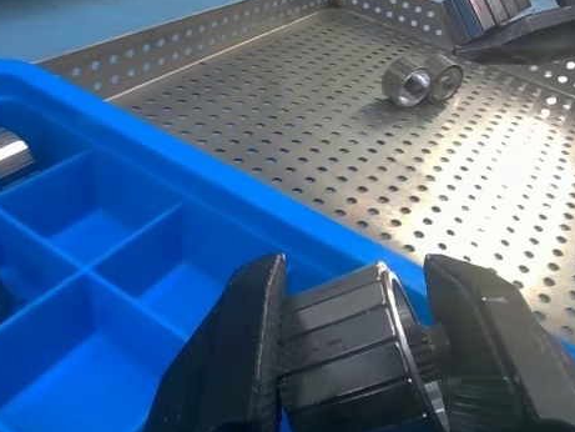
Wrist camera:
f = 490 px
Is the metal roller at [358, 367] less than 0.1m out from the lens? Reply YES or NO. YES
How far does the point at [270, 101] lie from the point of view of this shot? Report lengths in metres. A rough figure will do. 0.36m
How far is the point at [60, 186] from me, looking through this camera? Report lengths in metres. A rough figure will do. 0.22m
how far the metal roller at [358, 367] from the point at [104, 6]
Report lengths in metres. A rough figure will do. 0.44m
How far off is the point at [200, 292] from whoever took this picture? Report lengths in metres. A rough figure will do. 0.21m
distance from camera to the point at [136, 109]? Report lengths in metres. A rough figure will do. 0.33m
